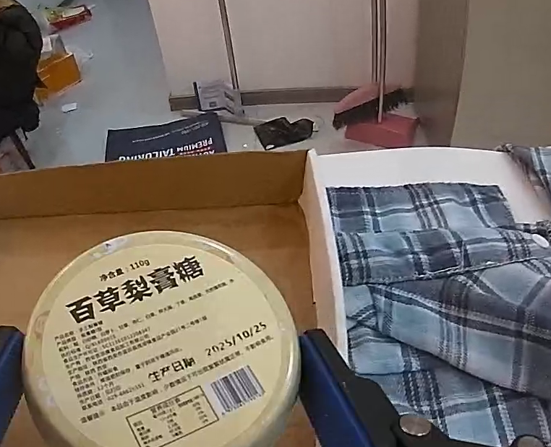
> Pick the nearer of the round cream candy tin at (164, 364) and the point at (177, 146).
the round cream candy tin at (164, 364)
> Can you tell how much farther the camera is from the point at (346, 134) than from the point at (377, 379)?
52 inches
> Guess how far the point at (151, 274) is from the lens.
4 inches
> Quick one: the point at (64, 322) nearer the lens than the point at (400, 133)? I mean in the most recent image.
yes
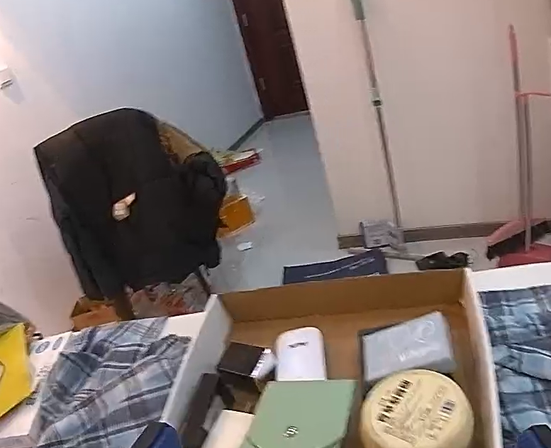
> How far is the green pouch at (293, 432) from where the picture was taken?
10 inches
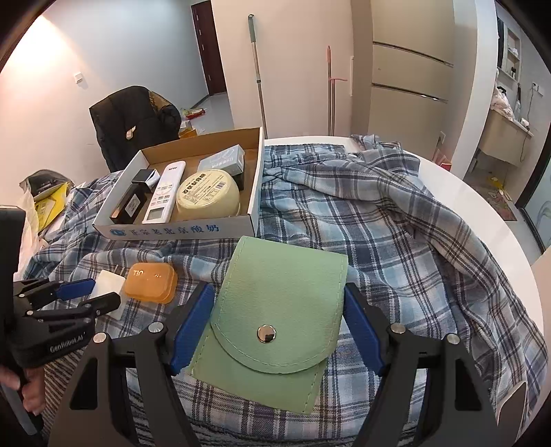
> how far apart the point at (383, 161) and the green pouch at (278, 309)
11 inches
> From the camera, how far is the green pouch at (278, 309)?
4 inches
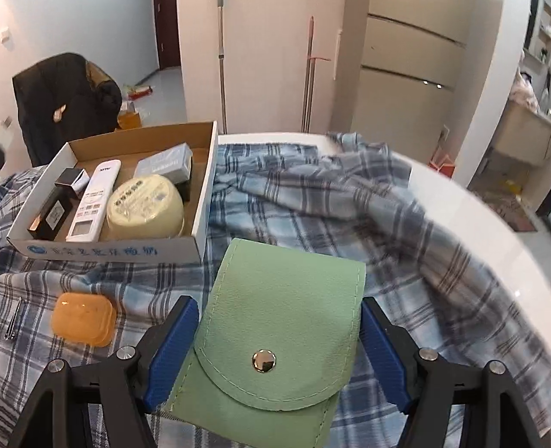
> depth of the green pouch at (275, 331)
4 inches
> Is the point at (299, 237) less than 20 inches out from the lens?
yes
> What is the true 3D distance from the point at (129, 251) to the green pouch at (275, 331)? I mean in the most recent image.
6 inches
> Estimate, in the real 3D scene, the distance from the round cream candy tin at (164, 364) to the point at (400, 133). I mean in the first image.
57 inches
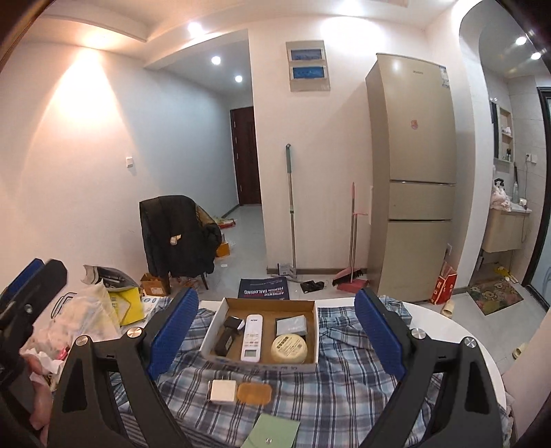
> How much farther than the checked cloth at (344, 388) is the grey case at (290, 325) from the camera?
5 inches
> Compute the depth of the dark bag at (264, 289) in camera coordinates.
71 inches
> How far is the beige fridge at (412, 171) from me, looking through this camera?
41 inches
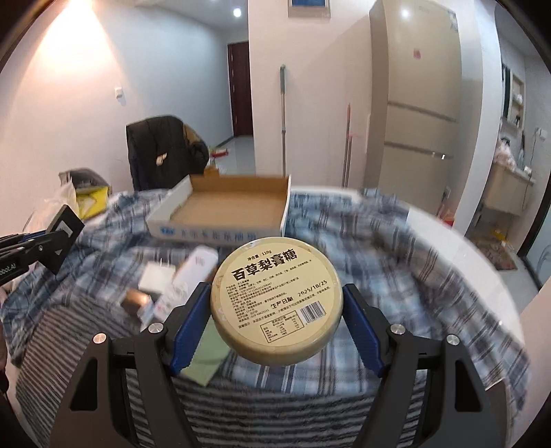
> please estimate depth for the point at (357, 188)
68 inches
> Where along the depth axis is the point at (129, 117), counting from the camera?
60 inches
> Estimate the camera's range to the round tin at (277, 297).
4 inches
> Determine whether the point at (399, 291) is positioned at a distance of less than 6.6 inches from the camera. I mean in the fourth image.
no
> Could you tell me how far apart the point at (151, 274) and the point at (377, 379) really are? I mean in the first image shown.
5 inches
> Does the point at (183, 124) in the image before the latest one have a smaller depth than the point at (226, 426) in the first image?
no
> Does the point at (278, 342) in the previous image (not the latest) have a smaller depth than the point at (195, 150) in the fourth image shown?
no
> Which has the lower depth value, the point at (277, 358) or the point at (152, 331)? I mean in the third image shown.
the point at (152, 331)
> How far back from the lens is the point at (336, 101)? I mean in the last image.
53 inches
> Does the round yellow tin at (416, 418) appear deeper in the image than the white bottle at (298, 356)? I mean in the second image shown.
no
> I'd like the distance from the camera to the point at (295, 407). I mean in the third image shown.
3 inches
